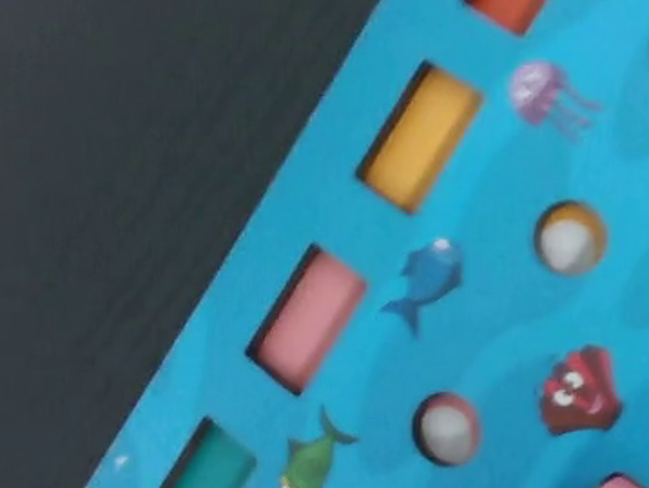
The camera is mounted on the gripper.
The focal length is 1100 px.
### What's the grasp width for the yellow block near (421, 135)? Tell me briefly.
Roughly 0.012 metres.

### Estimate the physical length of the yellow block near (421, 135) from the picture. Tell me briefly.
My estimate is 0.023 metres.

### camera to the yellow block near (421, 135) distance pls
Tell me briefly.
That's 0.186 metres.

